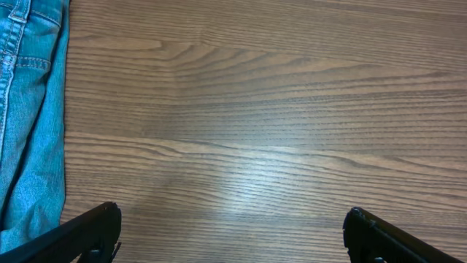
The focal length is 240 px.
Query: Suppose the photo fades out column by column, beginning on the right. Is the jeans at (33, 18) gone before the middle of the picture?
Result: No
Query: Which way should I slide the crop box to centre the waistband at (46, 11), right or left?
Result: Left
